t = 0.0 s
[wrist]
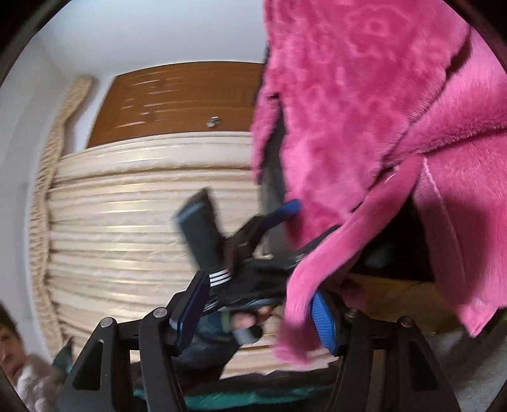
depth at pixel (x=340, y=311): 3.1 inches
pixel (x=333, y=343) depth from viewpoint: 2.5 inches
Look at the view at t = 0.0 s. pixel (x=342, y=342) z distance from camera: 2.4 inches
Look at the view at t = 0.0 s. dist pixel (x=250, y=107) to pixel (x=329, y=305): 61.1 inches
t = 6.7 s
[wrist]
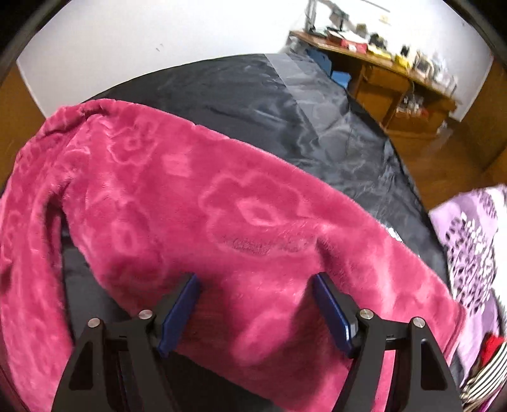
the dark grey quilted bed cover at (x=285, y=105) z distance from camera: 8.3 inches
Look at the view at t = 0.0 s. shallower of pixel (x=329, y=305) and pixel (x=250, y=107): pixel (x=329, y=305)
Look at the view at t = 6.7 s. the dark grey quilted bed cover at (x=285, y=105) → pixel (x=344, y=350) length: 9.8 inches
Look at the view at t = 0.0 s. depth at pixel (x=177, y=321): 2.8 inches
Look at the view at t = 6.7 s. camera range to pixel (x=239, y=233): 4.8 inches
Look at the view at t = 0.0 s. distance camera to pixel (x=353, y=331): 2.5 inches
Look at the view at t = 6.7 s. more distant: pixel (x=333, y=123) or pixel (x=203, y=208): pixel (x=333, y=123)
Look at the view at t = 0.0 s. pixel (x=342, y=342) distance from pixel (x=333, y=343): 0.2 inches
